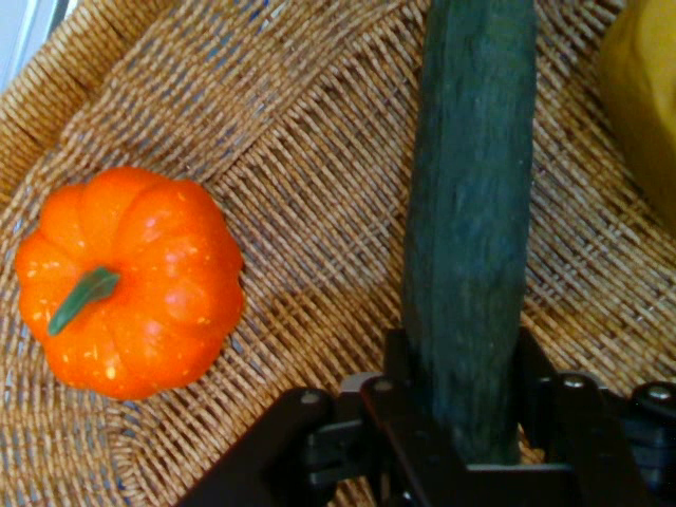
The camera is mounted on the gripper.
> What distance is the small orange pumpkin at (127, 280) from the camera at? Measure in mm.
214 mm
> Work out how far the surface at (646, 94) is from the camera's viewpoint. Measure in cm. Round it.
18 cm
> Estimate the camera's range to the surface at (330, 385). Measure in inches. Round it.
10 in
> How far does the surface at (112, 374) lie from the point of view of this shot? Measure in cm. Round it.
21 cm
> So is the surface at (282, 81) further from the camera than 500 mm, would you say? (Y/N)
N
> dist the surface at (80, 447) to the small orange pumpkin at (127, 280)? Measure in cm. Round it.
9 cm
